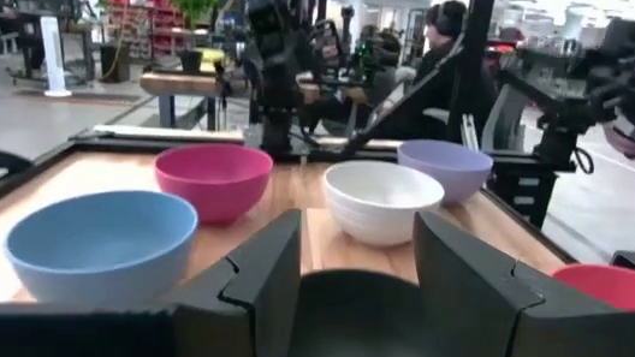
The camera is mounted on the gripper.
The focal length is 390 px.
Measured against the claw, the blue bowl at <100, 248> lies left.
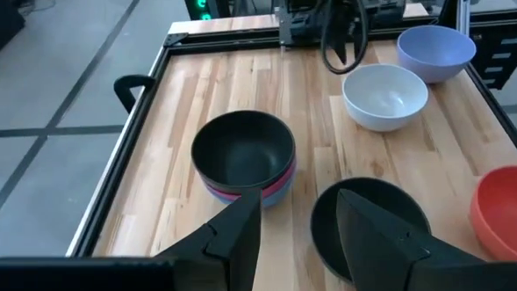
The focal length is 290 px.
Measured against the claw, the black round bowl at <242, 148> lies left.
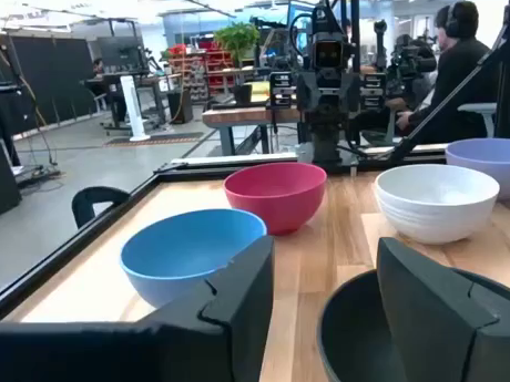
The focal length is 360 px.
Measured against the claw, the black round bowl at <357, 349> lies right.
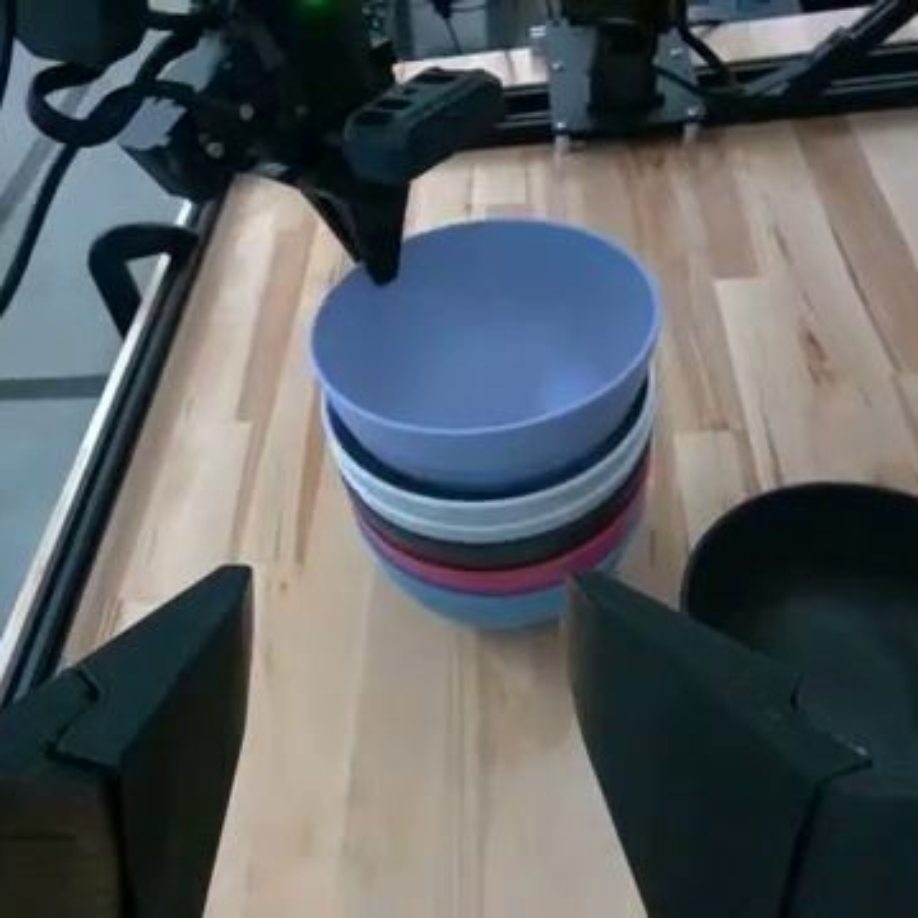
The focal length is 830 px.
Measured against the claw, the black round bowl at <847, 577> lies right.
